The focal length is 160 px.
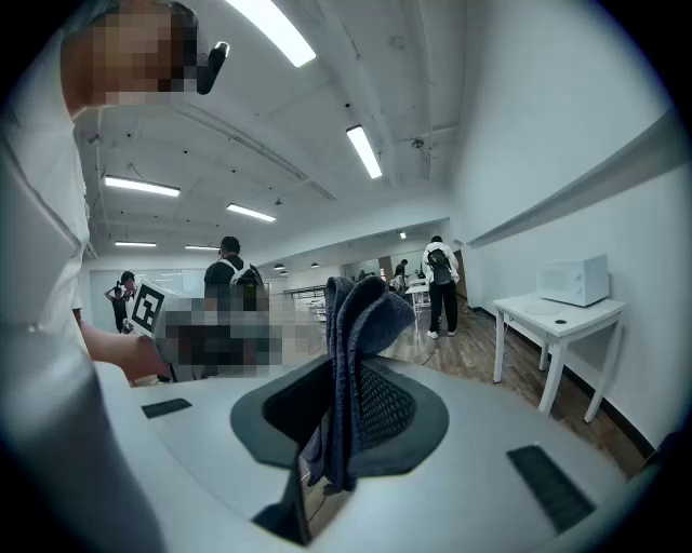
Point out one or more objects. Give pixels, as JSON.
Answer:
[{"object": "white microwave", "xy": [575, 281]}, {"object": "folded cloth", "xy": [358, 323]}]

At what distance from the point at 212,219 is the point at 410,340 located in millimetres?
6383

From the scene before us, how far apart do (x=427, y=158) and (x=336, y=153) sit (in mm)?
1779

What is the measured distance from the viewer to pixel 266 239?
17.963 feet

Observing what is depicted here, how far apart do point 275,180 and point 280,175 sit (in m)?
0.254

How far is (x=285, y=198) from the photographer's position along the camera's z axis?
407.3cm

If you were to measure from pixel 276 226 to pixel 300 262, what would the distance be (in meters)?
1.603

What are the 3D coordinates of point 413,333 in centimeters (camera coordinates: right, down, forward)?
(128.3, 111.9, 274.4)

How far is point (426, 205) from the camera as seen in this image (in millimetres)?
3418

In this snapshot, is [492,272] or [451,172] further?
[451,172]

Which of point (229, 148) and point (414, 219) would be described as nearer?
point (229, 148)

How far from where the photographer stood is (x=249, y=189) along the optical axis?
11.347 feet

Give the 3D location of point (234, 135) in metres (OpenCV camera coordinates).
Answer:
(-1.616, -2.028, 1.717)

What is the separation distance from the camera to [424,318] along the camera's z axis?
3.417 meters

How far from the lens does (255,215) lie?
10.789 feet

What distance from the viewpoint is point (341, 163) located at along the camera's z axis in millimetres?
2959

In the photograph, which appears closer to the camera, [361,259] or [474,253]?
[474,253]

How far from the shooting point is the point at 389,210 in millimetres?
3782
